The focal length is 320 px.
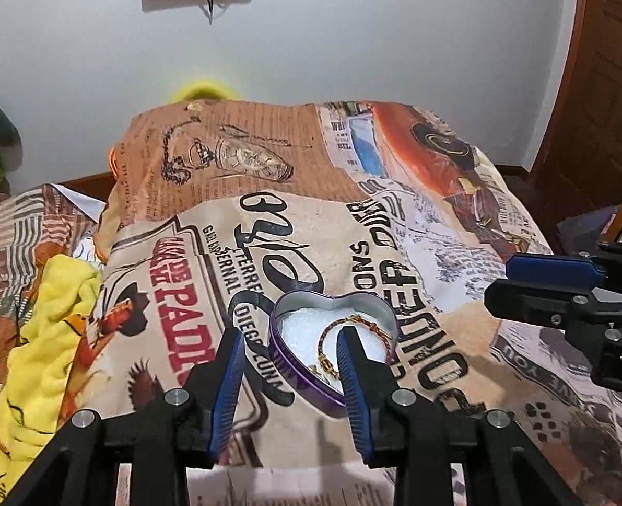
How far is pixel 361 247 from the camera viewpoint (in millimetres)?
325

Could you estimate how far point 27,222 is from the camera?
58.8cm

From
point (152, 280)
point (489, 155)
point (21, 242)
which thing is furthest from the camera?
point (489, 155)

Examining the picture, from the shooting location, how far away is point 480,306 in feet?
0.892

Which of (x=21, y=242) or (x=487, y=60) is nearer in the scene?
(x=21, y=242)

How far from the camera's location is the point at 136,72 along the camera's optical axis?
0.984 m

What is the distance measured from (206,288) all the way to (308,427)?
14.7 cm

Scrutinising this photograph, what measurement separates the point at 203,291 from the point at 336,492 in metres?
0.194

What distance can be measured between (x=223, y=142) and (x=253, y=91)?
0.865 metres

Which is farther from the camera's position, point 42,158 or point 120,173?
point 42,158

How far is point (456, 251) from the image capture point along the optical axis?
1.154 feet

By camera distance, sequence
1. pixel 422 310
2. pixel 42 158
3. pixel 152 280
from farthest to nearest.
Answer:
1. pixel 42 158
2. pixel 422 310
3. pixel 152 280

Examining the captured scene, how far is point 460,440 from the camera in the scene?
0.209 ft

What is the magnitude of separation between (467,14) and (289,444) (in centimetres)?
177.5

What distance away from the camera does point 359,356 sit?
0.103 meters

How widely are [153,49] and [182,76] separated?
0.562ft

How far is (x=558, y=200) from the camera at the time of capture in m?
1.615

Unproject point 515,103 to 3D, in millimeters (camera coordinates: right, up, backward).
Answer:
(1280, 918, -1538)

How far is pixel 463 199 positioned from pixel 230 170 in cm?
43.0

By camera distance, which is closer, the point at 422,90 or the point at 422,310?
the point at 422,310

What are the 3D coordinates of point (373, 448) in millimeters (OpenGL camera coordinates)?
(16, -47, -66)

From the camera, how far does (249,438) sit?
180mm

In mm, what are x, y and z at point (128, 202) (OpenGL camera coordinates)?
(-265, 75, -411)
